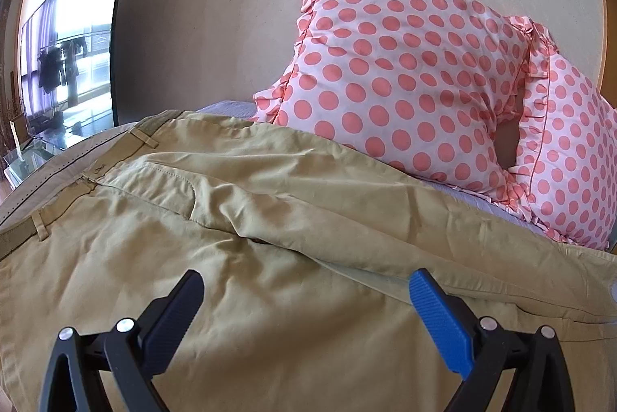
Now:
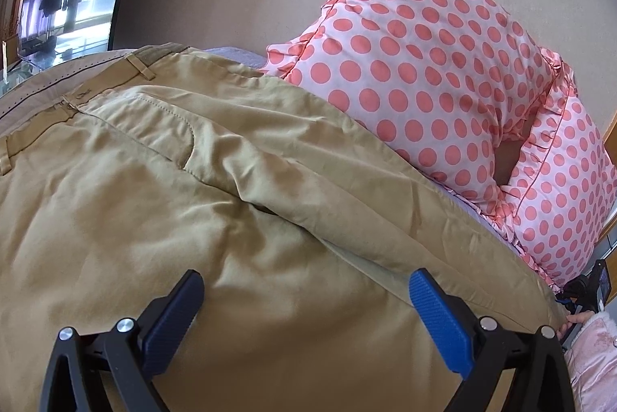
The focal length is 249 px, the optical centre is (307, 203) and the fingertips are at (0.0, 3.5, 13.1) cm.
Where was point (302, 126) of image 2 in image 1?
[292, 162]
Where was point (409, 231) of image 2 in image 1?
[406, 236]
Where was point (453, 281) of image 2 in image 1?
[451, 274]
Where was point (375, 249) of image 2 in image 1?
[359, 258]
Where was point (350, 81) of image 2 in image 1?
[330, 109]
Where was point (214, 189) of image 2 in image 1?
[216, 231]
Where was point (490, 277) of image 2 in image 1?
[507, 262]
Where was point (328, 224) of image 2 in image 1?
[311, 244]
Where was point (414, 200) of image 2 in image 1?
[411, 205]
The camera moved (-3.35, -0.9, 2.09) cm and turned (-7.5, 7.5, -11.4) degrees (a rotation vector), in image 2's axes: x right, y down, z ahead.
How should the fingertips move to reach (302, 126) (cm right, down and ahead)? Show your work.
Same point in image 1: (292, 162)
Lens distortion: small
Without the rotation = (292, 162) rotated by (7.5, -7.5, 11.4) degrees = (270, 121)
Parallax in x = 270 - 302 = -32 px
Pixels from centre = 270 - 307 = -37 px
Depth = (focal length * move right - pixels from centre * move ahead) / parallax = (249 * (-3.35) - (-37) * 2.09) / (-32) = (-834.15 - (-77.33)) / (-32) = -756.82 / (-32) = 23.7 cm
Right of the camera ~ -0.6 cm
Down from the camera ~ -7.6 cm
Offset = (right, down, depth) - fingertips = (-0.6, -7.6, 23.7) - (0.0, 3.5, 13.1) = (-0.6, -11.1, 10.6) cm
If I closed now, would that point be between the fingertips? no
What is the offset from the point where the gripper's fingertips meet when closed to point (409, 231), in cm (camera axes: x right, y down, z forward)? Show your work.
Same point in image 1: (406, 236)
Lens distortion: small
Without the rotation = (406, 236) rotated by (7.5, -7.5, 11.4) degrees = (364, 217)
Parallax in x = 364 - 409 = -45 px
Pixels from centre = 364 - 307 = 57 px
Depth = (focal length * move right - pixels from centre * move ahead) / parallax = (249 * (-3.35) - 57 * 2.09) / (-45) = (-834.15 - 119.13) / (-45) = -953.28 / (-45) = 21.2 cm
Right of the camera ~ 9.3 cm
Down from the camera ~ 2.5 cm
Offset = (right, down, depth) - fingertips = (9.3, 2.5, 21.2) - (0.0, 3.5, 13.1) = (9.3, -1.0, 8.1) cm
If I closed now, would that point be between the fingertips? no
